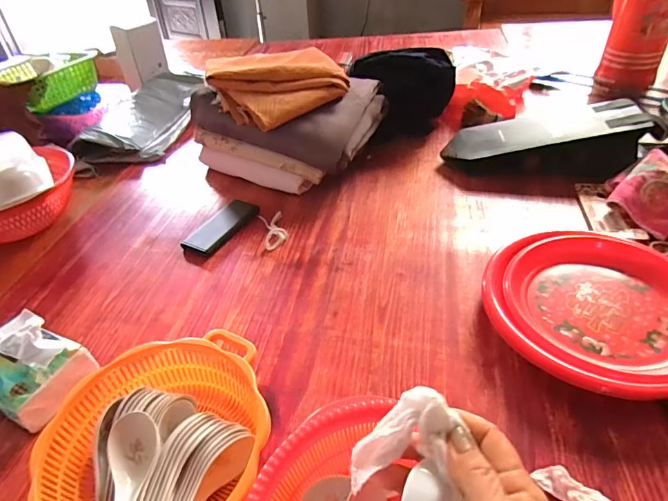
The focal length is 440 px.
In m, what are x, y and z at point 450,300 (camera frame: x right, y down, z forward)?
(0.162, 0.070, 0.628)

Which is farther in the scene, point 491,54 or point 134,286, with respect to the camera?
point 491,54

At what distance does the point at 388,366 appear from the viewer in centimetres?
55.4

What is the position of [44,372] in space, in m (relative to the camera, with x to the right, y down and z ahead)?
(-0.344, 0.146, 0.507)

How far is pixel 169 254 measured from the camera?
745mm

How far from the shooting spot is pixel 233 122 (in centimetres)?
84.5

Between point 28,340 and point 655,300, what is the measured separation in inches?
31.06

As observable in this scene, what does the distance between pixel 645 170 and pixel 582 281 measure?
10.59 inches

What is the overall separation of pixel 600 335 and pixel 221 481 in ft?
1.515

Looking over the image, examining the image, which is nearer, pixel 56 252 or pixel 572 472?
pixel 572 472

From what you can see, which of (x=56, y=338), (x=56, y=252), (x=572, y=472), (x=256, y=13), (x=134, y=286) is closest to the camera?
(x=572, y=472)

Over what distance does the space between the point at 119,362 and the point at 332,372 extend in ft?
0.818

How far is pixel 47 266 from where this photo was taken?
73.9cm

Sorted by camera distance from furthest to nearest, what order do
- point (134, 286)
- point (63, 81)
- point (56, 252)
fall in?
point (63, 81)
point (56, 252)
point (134, 286)

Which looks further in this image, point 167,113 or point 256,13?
point 256,13

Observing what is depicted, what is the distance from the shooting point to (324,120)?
0.813m

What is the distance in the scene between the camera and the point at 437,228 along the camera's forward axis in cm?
75.1

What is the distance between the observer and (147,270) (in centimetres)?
72.1

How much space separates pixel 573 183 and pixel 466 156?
18.9cm

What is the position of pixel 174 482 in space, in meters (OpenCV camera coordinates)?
(-0.155, 0.224, 0.420)

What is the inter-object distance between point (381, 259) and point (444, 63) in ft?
1.629

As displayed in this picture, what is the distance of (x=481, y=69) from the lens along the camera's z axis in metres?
1.032

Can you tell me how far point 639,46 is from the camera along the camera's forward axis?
1.077 meters
